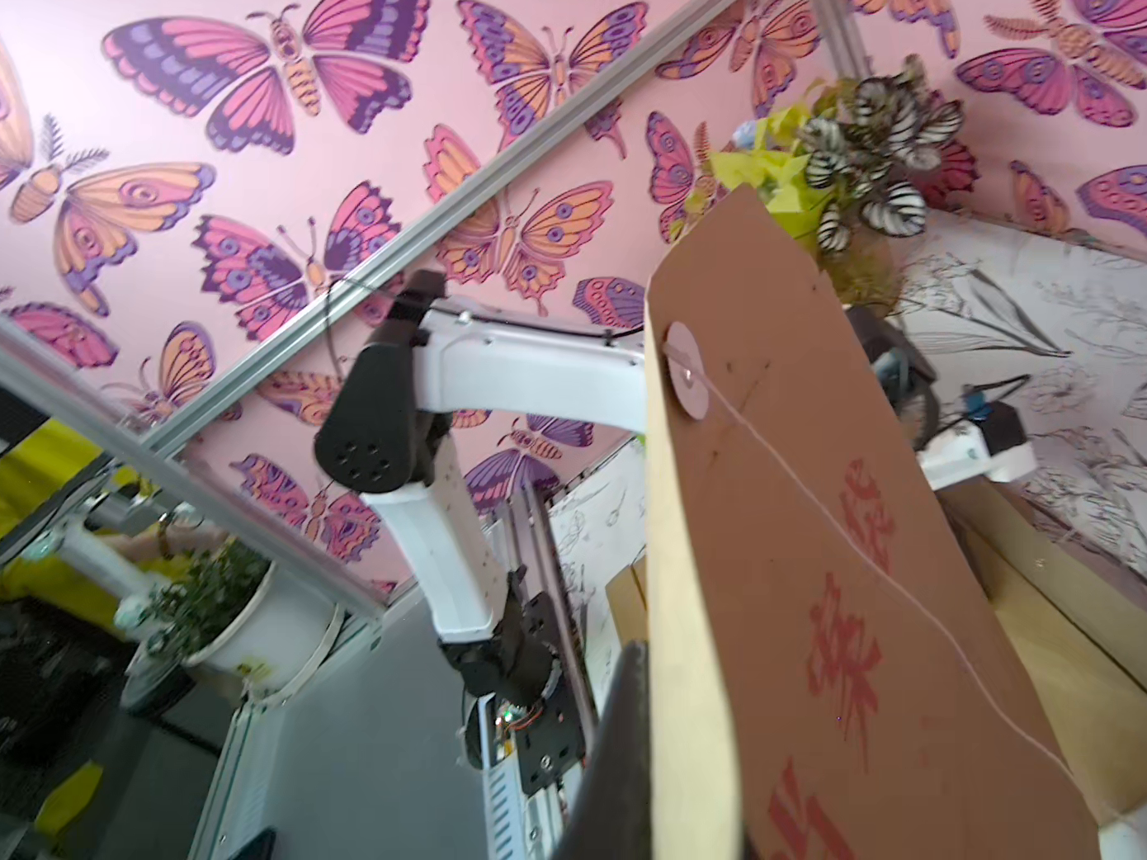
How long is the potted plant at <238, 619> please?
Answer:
22.3 centimeters
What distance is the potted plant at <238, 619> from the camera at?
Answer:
77.8 centimeters
